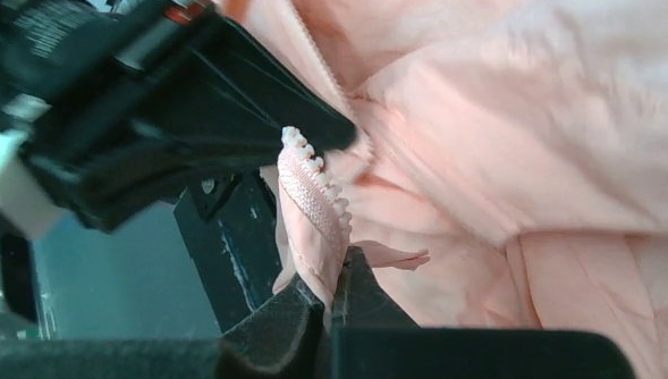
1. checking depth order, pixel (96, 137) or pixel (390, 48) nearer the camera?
pixel (96, 137)
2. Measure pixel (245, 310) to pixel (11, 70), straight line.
11.1 inches
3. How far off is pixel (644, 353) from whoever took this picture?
7.8 inches
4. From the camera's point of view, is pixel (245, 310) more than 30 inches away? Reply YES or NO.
NO
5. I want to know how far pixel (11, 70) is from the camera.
7.7 inches
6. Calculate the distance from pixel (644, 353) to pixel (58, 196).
9.9 inches
